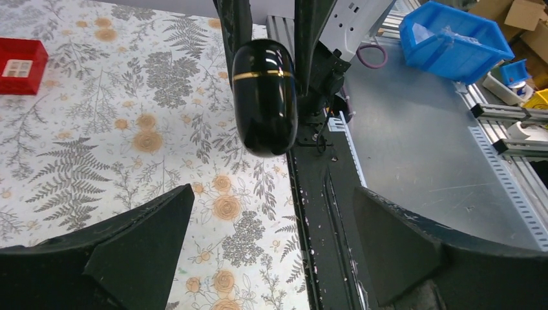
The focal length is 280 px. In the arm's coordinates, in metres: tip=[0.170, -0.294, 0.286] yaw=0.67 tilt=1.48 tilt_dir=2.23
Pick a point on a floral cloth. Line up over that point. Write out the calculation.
Floral cloth: at (122, 134)
Going straight down, the gripper lands at: (230, 286)
Offset right in the picture ~ -0.198 m
Offset up in the picture ~ 0.218 m
Picture right, in the arm's axes = (cos(yaw), sin(yaw)) = (cos(0.67), sin(0.67)) = (0.784, 0.621)
Picture up, in the arm's axes = (-sin(yaw), cos(yaw)) = (-0.621, 0.784)
Move = offset right * picture right + offset up * picture up = -0.198 * (0.784, 0.621) + 0.218 * (-0.621, 0.784) = (-0.291, 0.048) m
New position = tip + move = (0.170, -0.294) + (-0.291, 0.048) = (-0.121, -0.246) m
Distance to move = sqrt((-0.291)**2 + 0.048**2) = 0.295 m
Lined up before moving (within 0.02 m)? 0.295 >= 0.02, so no
